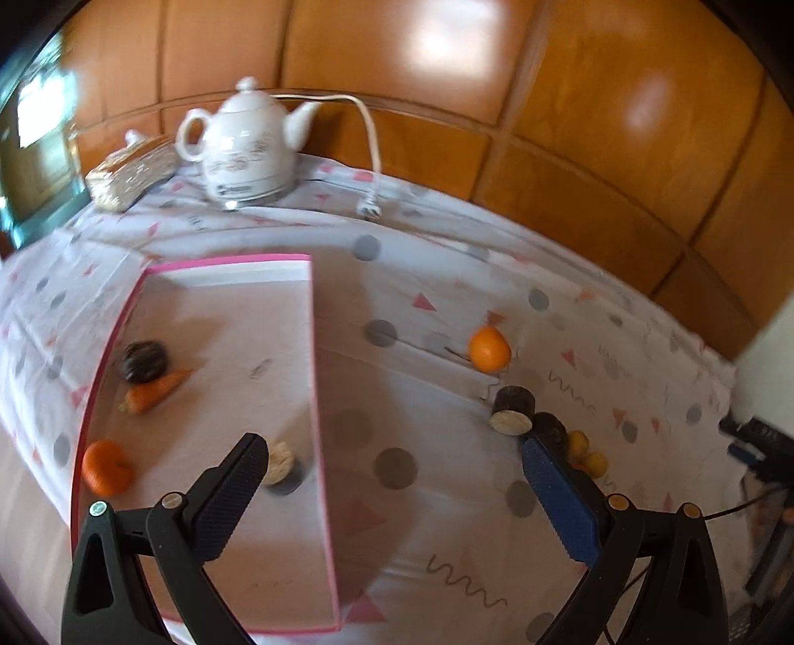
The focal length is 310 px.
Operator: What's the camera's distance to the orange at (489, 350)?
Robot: approximately 25.5 cm
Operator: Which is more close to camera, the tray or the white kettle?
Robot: the tray
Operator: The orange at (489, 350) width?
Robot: approximately 3.5 cm
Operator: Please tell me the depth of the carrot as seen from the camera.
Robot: approximately 16.6 cm
